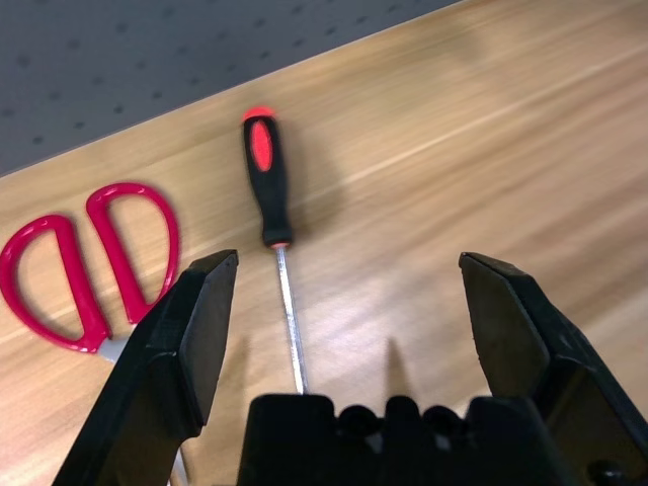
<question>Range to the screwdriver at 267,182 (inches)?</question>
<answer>8.9</answer>
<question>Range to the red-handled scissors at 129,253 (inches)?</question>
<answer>8.9</answer>
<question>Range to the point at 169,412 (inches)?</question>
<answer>3.2</answer>
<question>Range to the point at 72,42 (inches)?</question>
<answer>7.5</answer>
